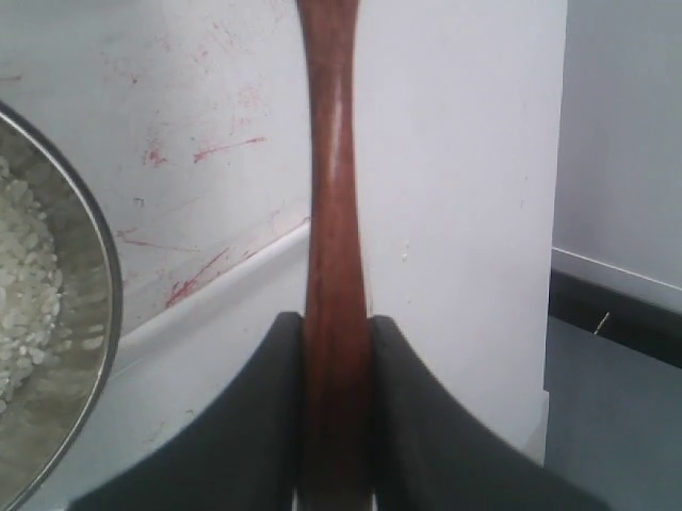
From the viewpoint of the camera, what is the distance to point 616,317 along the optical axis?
3.450 feet

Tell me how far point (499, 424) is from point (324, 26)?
1.813 feet

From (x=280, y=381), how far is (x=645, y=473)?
1134mm

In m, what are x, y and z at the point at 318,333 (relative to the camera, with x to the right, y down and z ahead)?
(-0.004, 0.019, 0.100)

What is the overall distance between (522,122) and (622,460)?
849 mm

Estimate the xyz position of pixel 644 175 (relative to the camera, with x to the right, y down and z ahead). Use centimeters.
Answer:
(50.8, -9.4, 88.4)

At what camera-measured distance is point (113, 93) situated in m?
0.200

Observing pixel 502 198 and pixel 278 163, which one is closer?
pixel 278 163

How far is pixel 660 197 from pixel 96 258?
0.954 meters

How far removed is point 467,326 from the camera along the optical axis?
461 mm

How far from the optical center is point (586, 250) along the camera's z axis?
3.399 ft

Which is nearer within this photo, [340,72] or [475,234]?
[340,72]

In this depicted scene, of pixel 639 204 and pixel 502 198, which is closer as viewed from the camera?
pixel 502 198

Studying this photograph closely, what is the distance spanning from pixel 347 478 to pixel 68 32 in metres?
0.173

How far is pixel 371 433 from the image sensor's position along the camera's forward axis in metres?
0.099

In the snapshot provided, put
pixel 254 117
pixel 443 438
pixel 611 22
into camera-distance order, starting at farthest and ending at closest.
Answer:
pixel 611 22, pixel 254 117, pixel 443 438

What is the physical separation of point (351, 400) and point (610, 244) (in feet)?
3.375

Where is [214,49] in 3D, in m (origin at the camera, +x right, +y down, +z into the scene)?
(-0.054, -0.078, 0.227)

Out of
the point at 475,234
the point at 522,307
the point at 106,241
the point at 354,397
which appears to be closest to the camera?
the point at 354,397

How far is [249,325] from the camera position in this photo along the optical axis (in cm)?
27.5

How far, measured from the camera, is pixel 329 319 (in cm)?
9.9

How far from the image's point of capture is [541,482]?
62 millimetres

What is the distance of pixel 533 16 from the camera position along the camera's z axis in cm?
42.6
